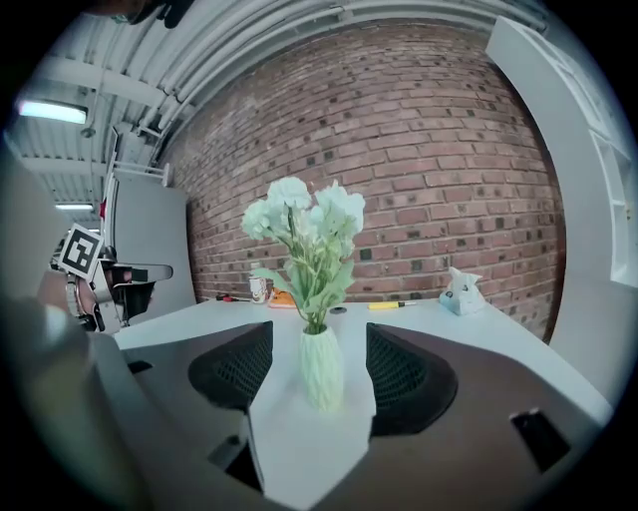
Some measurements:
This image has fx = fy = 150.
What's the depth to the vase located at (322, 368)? 5.4 in
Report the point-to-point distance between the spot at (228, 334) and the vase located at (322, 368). 4.7 in
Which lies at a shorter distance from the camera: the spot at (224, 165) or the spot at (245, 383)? the spot at (245, 383)
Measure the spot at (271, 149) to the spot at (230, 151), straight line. 13.3 in
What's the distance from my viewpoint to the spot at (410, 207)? 18.1 in
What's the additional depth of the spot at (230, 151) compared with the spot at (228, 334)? 26.3 in
